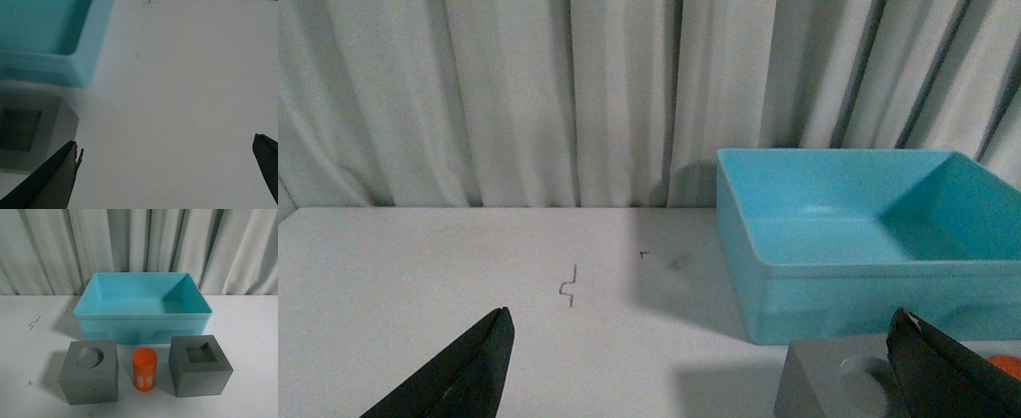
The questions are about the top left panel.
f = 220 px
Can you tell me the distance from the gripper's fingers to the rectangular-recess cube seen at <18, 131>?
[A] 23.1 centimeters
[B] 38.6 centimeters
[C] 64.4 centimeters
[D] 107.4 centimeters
[A]
